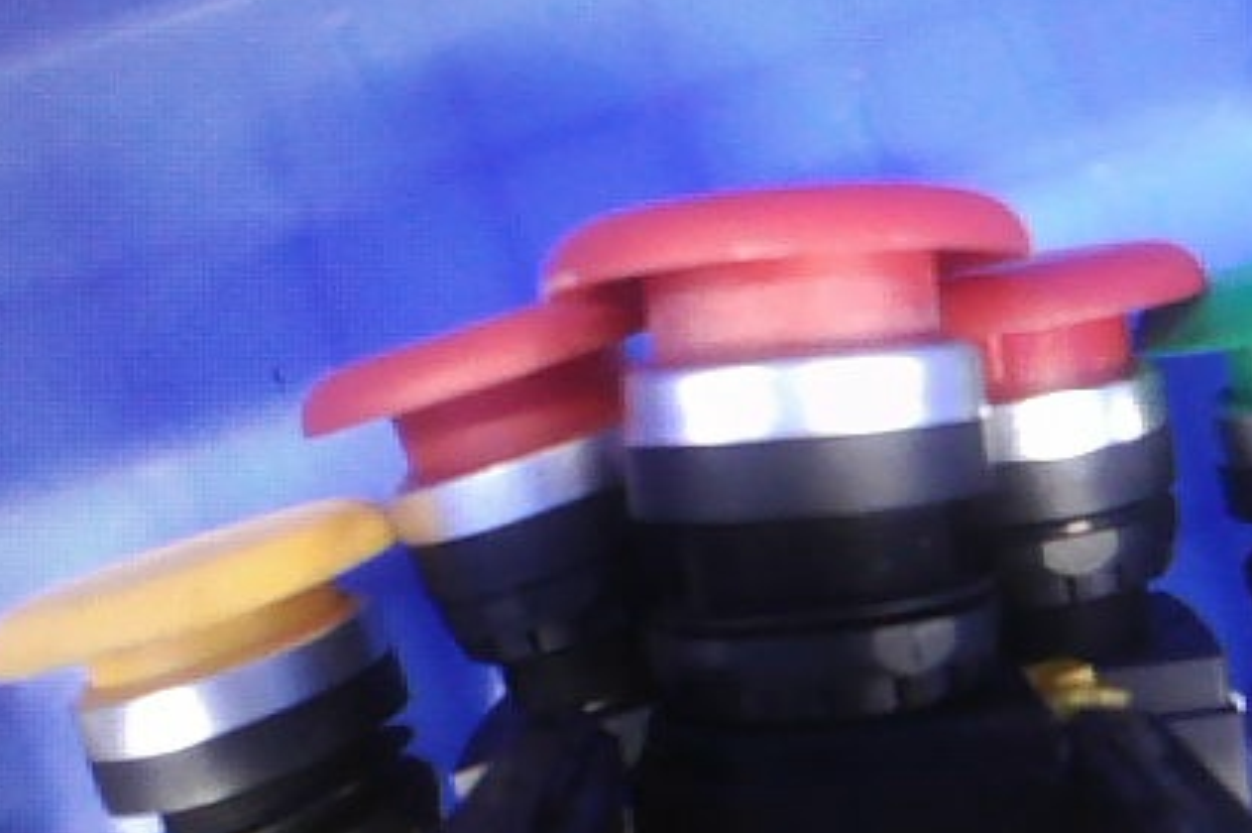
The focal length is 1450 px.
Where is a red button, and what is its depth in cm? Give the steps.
Position in the image: (1045, 316)
Endpoints: (1065, 254), (1090, 386)
Span in the image = √((1090 - 1065)² + (386 - 254)²) = 134 px
True span ≈ 1.2 cm
Depth = focal length × true span / span in the image = 1450 × 1.2 / 134 = 13.0 cm
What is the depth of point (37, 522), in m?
0.160
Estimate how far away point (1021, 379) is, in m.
0.132
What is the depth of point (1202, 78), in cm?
15.9
